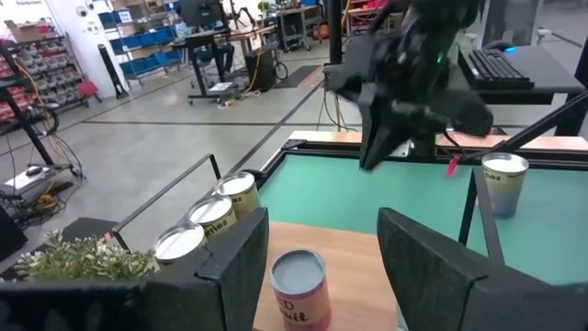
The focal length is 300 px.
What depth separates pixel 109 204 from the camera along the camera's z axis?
246.2cm

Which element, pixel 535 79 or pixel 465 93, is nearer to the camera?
pixel 465 93

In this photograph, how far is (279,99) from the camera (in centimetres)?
413.5

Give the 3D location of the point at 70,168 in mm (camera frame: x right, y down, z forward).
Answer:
(-2268, 4, 2951)

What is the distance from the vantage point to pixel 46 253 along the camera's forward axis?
0.28m

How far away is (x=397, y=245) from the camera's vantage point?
0.09 meters

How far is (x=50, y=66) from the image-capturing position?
15.250 ft

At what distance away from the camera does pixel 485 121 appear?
26.6 cm

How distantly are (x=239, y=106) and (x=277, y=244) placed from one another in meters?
3.87

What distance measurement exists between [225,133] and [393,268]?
341.8 cm

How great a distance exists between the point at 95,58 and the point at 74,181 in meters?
3.16

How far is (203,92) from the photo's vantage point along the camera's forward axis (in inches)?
177.03

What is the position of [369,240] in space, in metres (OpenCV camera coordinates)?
(0.116, 0.115, 0.473)

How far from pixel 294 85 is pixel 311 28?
2.11 meters

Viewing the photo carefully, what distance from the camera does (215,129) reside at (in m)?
3.54

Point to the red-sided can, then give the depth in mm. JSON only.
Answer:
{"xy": [299, 285], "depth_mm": 323}

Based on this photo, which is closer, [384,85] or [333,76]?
[384,85]

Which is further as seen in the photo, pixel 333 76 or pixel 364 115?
pixel 333 76
